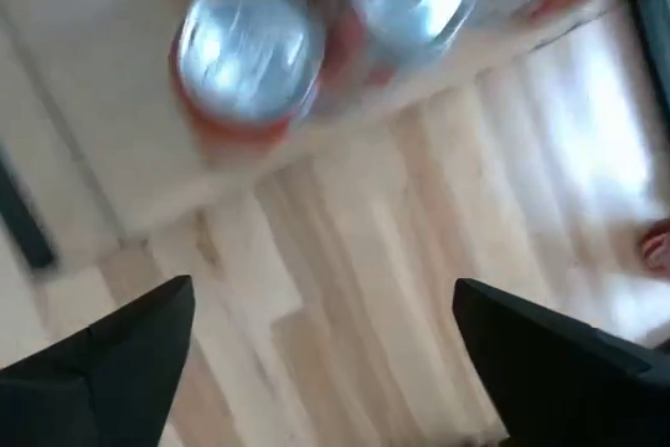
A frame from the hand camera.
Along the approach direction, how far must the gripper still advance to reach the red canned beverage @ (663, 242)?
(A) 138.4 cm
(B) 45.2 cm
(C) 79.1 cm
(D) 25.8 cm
D
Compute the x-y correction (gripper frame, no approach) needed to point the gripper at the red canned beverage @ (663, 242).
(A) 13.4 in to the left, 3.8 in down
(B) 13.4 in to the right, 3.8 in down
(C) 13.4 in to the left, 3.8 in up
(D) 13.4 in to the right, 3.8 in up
B
